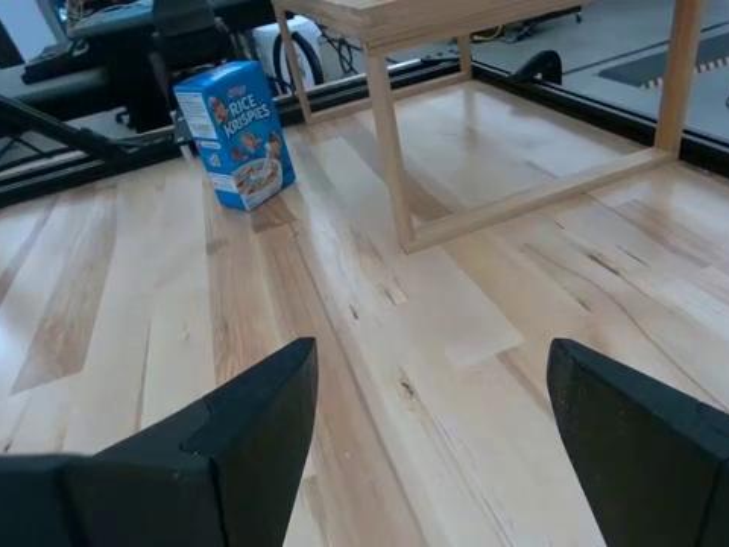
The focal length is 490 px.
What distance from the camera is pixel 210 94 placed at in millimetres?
432

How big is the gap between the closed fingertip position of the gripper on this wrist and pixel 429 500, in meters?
0.131

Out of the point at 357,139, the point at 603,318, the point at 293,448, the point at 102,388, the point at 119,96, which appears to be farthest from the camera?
the point at 119,96

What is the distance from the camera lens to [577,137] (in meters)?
0.492

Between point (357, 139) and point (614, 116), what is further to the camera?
point (357, 139)

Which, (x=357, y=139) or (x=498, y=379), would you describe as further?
(x=357, y=139)

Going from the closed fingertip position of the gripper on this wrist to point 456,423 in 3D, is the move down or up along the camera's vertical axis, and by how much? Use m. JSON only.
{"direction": "down", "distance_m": 0.055}

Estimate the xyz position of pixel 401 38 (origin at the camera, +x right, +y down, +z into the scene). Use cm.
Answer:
(2.2, -14.0, 29.3)

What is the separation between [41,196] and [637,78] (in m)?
3.543

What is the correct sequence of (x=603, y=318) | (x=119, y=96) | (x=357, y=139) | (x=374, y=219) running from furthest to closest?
(x=119, y=96), (x=357, y=139), (x=374, y=219), (x=603, y=318)

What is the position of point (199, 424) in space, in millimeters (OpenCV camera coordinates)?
(-22, 21, 68)

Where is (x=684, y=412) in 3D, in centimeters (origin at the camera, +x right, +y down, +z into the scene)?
(4.6, 2.0, 6.8)

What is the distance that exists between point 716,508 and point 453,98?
67.4 cm

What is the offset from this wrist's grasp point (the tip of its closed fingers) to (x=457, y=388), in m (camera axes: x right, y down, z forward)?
(0.034, 0.042, 0.151)

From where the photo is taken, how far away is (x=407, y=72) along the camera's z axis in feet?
2.479

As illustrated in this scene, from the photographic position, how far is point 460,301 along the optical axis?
0.317 meters

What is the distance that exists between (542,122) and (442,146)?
0.117 metres

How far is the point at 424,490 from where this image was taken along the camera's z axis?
0.216 metres

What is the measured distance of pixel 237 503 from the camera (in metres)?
0.065

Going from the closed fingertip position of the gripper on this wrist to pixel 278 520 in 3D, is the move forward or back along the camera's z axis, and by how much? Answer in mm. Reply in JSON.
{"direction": "back", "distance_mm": 26}

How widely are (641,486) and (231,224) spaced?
1.489ft

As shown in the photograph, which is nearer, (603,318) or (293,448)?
(293,448)

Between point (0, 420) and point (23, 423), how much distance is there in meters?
0.020

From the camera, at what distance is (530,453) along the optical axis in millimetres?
219

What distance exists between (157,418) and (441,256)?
0.708ft

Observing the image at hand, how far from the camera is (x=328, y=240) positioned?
1.370ft

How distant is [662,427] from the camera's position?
0.065m
